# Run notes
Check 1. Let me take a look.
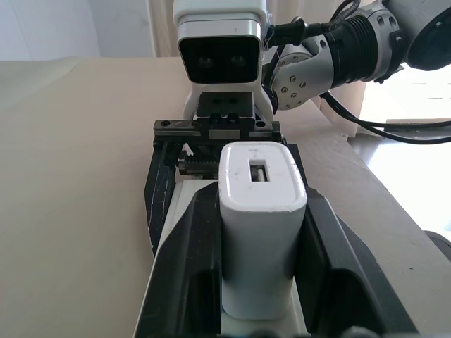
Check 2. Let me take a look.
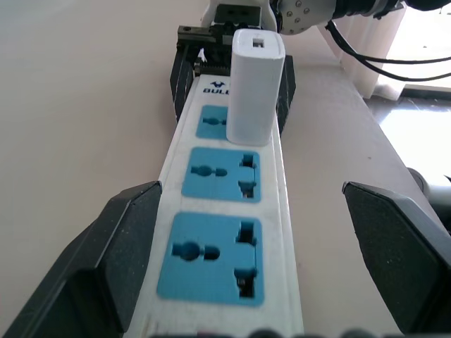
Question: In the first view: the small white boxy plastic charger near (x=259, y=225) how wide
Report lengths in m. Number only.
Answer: 0.019

